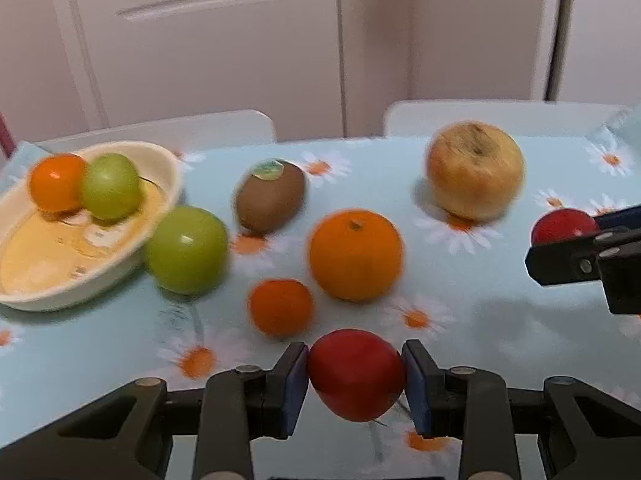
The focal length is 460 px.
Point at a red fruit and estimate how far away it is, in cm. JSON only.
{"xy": [357, 381], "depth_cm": 13.3}
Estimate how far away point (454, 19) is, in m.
0.74
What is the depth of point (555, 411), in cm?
8.2
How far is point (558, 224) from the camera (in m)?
0.18
